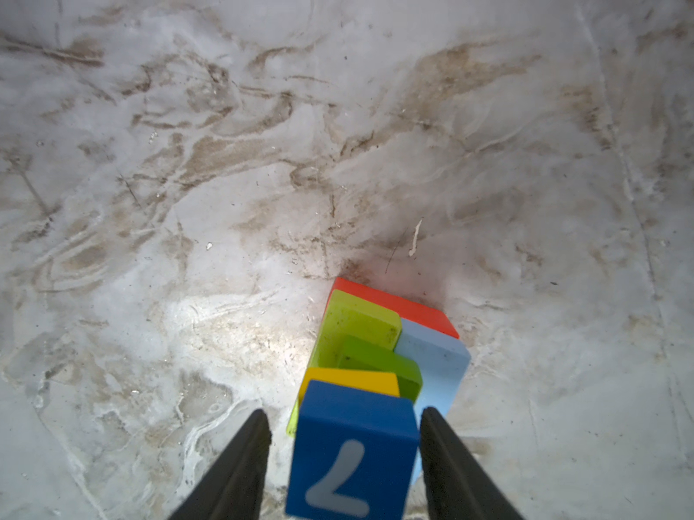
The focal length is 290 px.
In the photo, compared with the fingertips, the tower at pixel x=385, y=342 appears higher.
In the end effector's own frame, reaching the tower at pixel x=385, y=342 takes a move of 1.7 centimeters to the right, 0.9 centimeters up and 2.5 centimeters forward.
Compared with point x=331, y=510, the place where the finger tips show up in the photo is higher.
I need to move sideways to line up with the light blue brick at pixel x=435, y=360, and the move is 3.6 centimeters to the right.
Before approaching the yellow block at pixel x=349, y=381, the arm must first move 0.2 centimeters to the right and 1.5 centimeters up.
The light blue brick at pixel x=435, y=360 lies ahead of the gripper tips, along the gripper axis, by 2.2 centimeters.
